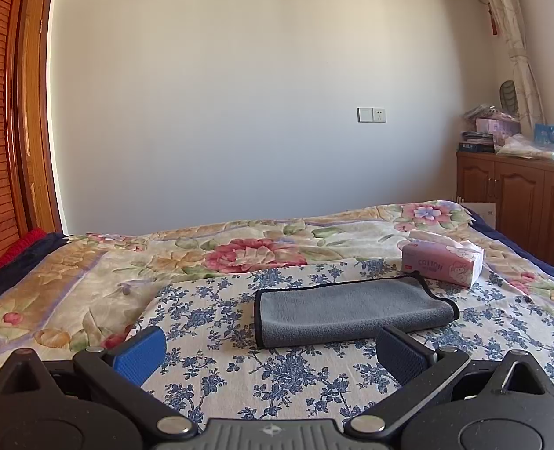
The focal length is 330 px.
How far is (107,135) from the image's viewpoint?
65.70 inches

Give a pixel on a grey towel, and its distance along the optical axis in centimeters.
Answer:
(351, 311), 47.1 centimeters

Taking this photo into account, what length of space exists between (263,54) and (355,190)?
0.933 m

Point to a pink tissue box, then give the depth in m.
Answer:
[441,259], 0.555 m

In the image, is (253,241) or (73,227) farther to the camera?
(73,227)

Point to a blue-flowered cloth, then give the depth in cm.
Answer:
(226, 371), 36.2 cm

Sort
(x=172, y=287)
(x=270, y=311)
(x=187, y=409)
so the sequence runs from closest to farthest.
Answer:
1. (x=187, y=409)
2. (x=270, y=311)
3. (x=172, y=287)

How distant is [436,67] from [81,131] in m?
2.175

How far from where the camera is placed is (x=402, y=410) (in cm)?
6.1

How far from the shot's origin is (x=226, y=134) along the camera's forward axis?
173.3cm

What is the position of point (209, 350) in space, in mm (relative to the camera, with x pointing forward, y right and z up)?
(410, -91, -167)

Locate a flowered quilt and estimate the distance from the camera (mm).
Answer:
[50, 292], 584 mm

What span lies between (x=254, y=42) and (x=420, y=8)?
1.086 metres

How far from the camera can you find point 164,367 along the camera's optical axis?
1.214 ft

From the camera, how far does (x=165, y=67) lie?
1604mm

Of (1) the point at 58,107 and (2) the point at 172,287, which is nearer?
(2) the point at 172,287

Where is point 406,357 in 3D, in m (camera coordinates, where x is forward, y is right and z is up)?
(0.101, 0.045, -0.045)

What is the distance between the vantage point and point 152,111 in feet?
5.452

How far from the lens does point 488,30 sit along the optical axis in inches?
63.57

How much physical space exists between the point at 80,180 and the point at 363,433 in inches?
81.79

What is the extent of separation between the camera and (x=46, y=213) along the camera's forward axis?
5.166 feet
